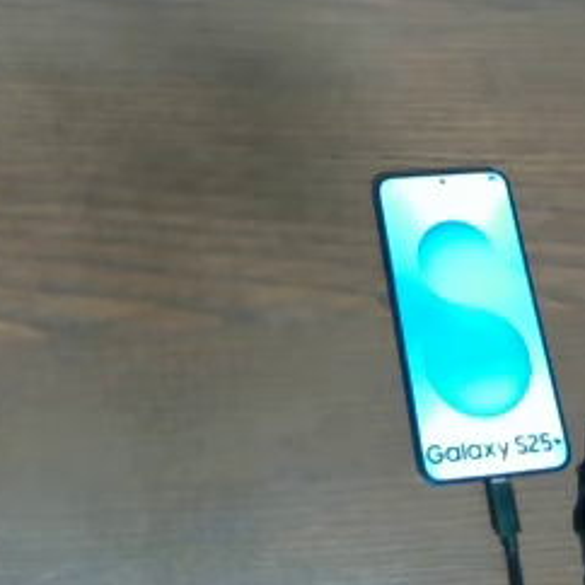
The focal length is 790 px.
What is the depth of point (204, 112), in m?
0.436
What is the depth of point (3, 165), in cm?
41.0
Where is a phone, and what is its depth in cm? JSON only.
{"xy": [487, 419], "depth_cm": 37.9}
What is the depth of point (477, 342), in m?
0.394
